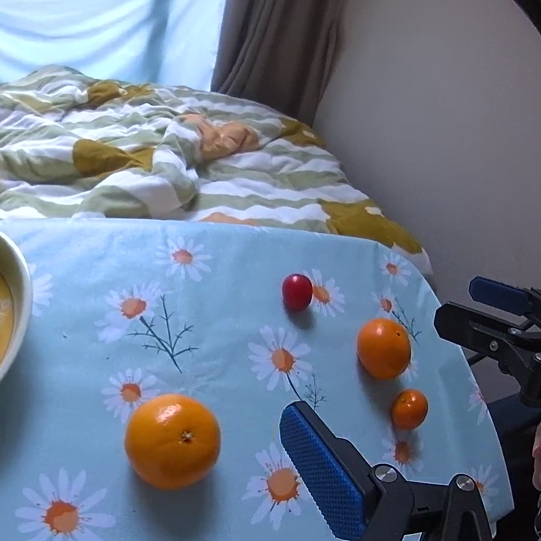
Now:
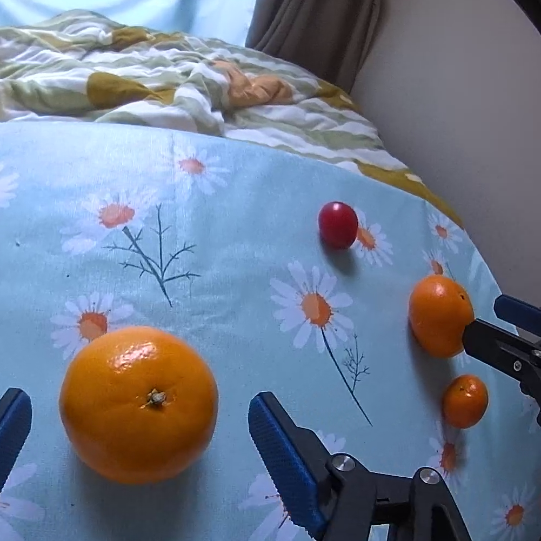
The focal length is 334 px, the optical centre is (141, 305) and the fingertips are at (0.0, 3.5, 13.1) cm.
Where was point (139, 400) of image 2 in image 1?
[177, 438]
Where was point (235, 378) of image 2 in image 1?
[227, 416]
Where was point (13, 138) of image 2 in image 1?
[37, 238]
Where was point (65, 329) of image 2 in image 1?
[112, 397]
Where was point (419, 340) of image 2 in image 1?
[366, 370]
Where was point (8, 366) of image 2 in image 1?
[77, 428]
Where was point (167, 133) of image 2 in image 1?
[160, 226]
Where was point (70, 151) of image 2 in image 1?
[87, 251]
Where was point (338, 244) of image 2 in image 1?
[297, 308]
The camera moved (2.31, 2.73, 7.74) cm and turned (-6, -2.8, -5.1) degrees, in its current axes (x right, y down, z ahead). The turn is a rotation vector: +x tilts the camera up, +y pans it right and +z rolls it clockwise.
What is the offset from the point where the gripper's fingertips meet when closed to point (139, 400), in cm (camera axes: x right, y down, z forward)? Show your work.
In image 1: (177, 438)
Lens distortion: small
Without the rotation = (177, 438) rotated by (6, 2.8, 5.1) degrees = (182, 403)
Disparity in x = 182 − 139 = 43 px
Pixels from centre = 182 − 141 = 41 px
Depth = (focal length × move right − pixels from centre × move ahead) ÷ disparity = (334 × 2.31 − 41 × 7.74) ÷ 43 = (771.54 − 317.34) ÷ 43 = 454.2 ÷ 43 = 10.6 cm
Right of the camera = (x − centre x) × depth ÷ focal length = (139 − 141) × 10.6 ÷ 334 = -0.1 cm
Down from the camera = (y − centre y) × depth ÷ focal length = (400 − 305) × 10.6 ÷ 334 = 3.0 cm
From the fingertips = (right, down, depth) − fingertips = (-0.1, 3.0, 10.6) − (0.0, 3.5, 13.1) = (-0.1, -0.5, -2.5) cm
Is that point where the fingertips would close? maybe
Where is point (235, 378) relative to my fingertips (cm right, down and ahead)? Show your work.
In image 1: (227, 416)
Lens distortion: small
Without the rotation = (227, 416) rotated by (6, 2.8, 5.1) degrees = (233, 387)
Disparity in y = 387 − 378 = 9 px, too small to triangulate
Depth by eye ≈ 15.5 cm
Right of the camera ≈ 4.5 cm
Down from the camera ≈ 3.5 cm
From the fingertips = (right, down, depth) − fingertips = (4.5, 3.5, 15.5) − (0.0, 3.5, 13.1) = (4.5, 0.0, 2.4) cm
Is that point where the fingertips would close? no
